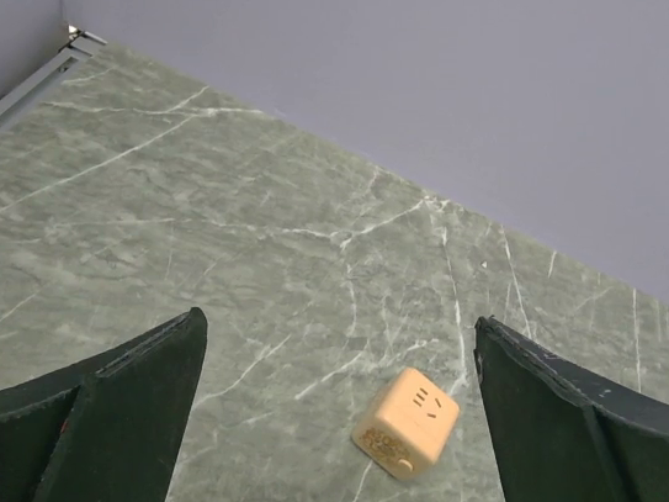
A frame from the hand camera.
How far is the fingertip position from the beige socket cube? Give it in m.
0.228 m
